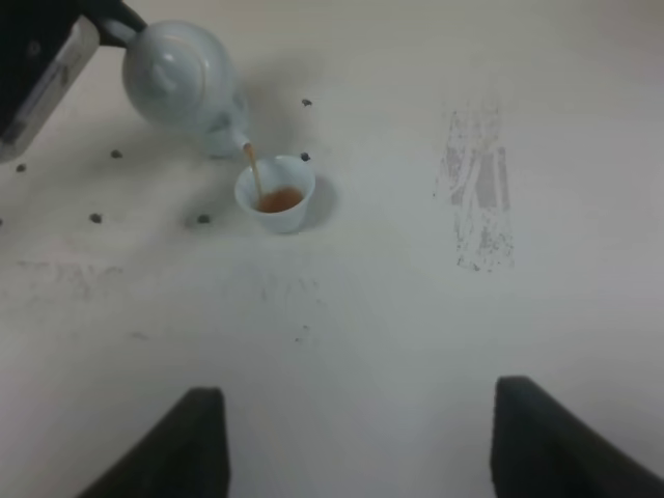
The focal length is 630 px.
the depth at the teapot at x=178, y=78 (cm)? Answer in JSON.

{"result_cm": 40.6}

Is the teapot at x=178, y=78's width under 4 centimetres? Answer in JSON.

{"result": false}

